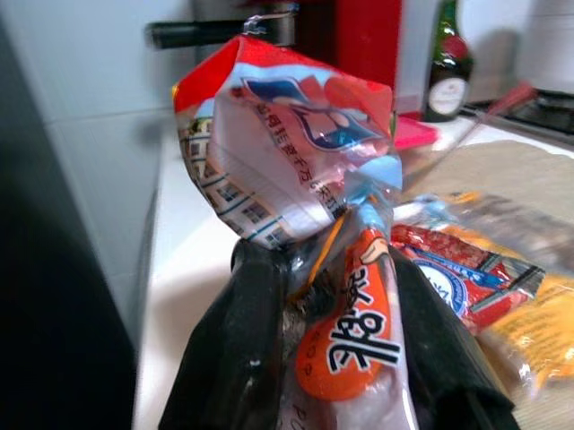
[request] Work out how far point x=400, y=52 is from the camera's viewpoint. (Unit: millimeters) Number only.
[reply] 384
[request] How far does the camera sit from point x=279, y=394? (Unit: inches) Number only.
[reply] 2.4
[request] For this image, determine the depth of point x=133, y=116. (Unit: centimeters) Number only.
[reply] 51.7
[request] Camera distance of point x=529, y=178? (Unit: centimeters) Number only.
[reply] 34.4
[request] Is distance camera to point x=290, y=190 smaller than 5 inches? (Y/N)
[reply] Y.
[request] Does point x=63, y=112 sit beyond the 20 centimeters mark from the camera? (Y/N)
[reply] Y.
